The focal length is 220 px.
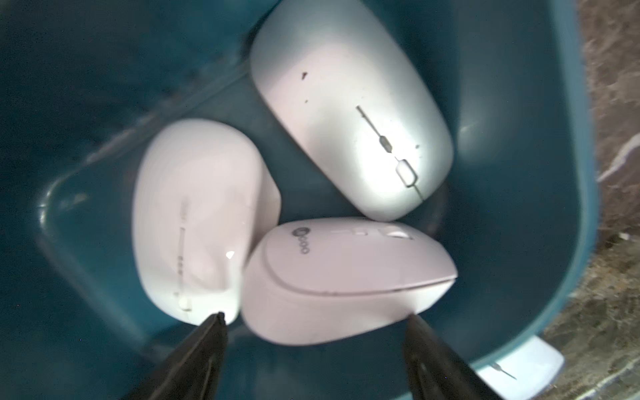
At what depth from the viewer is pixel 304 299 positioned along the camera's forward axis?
0.259ft

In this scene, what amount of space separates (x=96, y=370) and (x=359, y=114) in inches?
7.55

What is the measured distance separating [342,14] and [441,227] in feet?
0.38

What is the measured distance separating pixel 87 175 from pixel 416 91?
172 millimetres

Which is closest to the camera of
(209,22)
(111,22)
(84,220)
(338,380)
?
(111,22)

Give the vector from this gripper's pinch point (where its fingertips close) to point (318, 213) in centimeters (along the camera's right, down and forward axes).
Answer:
(0.3, -4.3, 3.9)

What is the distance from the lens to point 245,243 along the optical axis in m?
0.10

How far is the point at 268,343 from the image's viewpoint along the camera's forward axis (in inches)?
5.64

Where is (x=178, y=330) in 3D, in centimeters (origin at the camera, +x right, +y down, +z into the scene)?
(-9.1, 8.3, 15.1)

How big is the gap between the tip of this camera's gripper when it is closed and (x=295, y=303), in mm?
23

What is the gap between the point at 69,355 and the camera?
0.12 metres

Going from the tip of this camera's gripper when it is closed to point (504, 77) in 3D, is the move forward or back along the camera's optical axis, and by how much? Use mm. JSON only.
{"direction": "back", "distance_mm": 22}

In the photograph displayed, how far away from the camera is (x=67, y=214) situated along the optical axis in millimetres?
129

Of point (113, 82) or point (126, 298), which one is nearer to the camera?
point (113, 82)

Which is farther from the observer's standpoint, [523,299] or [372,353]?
[372,353]

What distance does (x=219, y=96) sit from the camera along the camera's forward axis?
4.53 inches

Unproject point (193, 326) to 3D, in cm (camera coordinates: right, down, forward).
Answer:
(-8.1, 8.1, 15.1)

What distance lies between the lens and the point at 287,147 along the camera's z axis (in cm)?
12.3

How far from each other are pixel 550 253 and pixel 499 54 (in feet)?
0.22

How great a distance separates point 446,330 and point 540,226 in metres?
0.05

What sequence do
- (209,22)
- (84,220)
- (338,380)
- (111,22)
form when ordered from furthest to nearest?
1. (84,220)
2. (338,380)
3. (209,22)
4. (111,22)

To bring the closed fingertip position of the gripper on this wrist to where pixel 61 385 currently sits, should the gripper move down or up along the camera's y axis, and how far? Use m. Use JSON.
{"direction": "down", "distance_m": 0.038}

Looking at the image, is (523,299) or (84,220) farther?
(84,220)

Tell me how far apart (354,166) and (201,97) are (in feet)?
0.28

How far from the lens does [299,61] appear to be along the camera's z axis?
0.09m

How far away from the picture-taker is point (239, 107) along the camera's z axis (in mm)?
117

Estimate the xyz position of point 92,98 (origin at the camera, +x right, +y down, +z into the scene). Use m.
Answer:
(-0.088, -0.038, 0.089)
